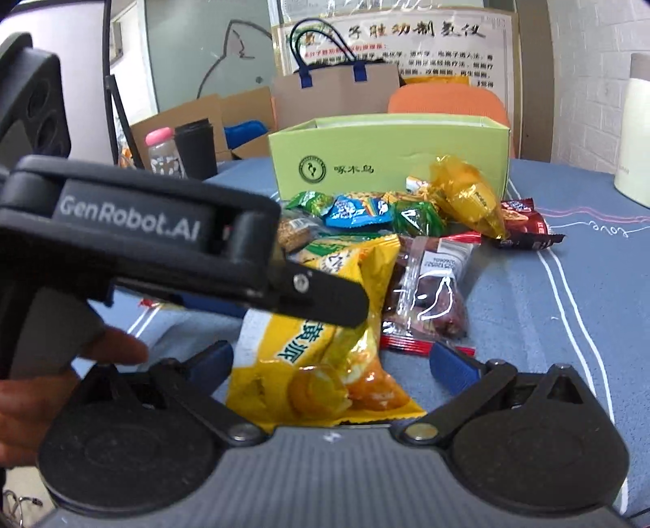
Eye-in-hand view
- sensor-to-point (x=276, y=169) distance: 36.5 centimetres
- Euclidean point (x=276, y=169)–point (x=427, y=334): 29.0 centimetres
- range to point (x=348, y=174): 34.3 centimetres
